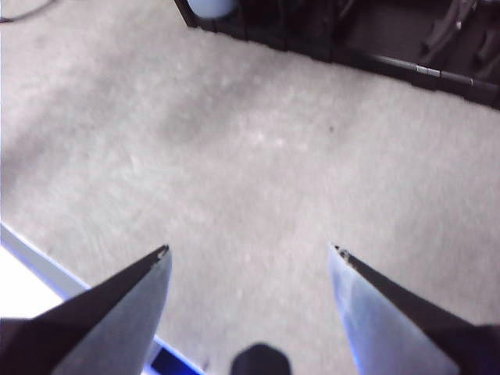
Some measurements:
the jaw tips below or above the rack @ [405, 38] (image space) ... Below.
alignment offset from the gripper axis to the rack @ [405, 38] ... 16.2 cm right, then 8.3 cm up.
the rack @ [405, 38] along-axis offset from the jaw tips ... 29.9 cm.
